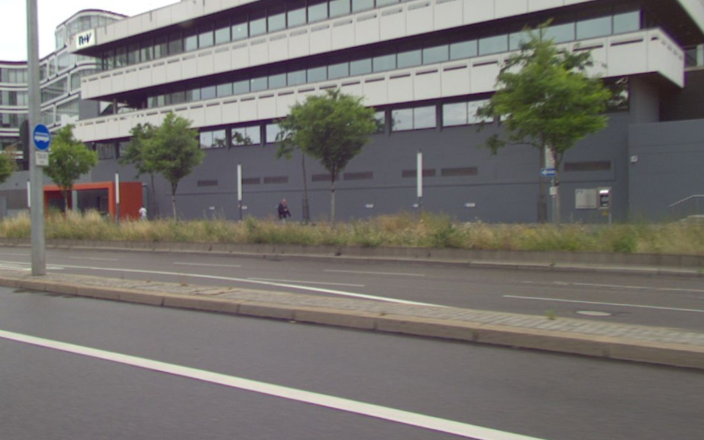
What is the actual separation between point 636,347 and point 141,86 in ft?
175

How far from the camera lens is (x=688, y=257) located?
1802 centimetres

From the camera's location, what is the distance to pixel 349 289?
1511 cm

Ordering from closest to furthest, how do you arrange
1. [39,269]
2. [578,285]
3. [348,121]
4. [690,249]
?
[578,285] < [690,249] < [39,269] < [348,121]

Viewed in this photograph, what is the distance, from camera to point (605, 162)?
3931 centimetres

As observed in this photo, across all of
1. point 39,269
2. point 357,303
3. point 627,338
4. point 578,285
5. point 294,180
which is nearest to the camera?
point 627,338

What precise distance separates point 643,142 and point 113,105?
44.3m

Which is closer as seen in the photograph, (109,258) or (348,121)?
(348,121)

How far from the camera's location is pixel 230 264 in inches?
951

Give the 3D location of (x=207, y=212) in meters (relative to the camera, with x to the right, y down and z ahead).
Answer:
(-12.08, -0.61, 54.67)

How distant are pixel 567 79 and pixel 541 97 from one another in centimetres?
87

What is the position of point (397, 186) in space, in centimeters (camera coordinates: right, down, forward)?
(282, -217, 4572)

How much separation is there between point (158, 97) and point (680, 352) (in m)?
56.5

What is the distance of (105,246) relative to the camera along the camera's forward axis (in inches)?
1167

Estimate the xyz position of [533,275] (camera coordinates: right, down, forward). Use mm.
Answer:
(4627, 1419, 18791)

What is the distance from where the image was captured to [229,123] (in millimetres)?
51086

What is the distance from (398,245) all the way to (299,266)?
3.37 metres

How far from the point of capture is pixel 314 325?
903 centimetres

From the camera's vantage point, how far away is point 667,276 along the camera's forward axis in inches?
692

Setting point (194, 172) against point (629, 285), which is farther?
point (194, 172)

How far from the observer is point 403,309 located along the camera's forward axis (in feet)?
37.7

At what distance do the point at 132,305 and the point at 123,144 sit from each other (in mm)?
52800

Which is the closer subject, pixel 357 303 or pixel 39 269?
pixel 357 303
